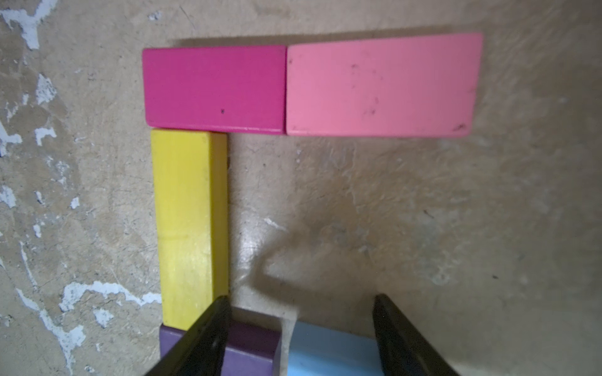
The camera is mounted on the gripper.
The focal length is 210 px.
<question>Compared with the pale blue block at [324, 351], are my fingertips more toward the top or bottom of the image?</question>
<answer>The fingertips are closer to the top edge than the pale blue block at [324, 351].</answer>
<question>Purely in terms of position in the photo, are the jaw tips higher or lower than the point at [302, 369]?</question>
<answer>In the photo, the jaw tips appear higher than the point at [302, 369].</answer>
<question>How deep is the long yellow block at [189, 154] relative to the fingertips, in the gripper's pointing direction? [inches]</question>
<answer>Depth-wise, along the approach, the long yellow block at [189, 154] lies in front of the fingers by 0.8 in.</answer>
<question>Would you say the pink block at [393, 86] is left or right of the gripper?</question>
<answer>From the hand's current position, the pink block at [393, 86] is to the right.</answer>
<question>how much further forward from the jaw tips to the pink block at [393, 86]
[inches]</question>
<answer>Looking down the gripper's axis, the fingertips are behind the pink block at [393, 86] by 0.5 in.</answer>
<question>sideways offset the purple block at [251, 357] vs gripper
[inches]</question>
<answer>Relative to the jaws, the side-to-side position of the purple block at [251, 357] is 0.9 in to the left.</answer>
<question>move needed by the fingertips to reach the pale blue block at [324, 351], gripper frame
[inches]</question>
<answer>For the jaws to reach the pale blue block at [324, 351], they need to travel 0.4 in to the right, 0.6 in down and 0.4 in back.</answer>
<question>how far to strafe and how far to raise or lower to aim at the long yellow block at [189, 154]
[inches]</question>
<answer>Centering the claw on the long yellow block at [189, 154] means moving it 1.8 in to the left and 2.4 in up.</answer>
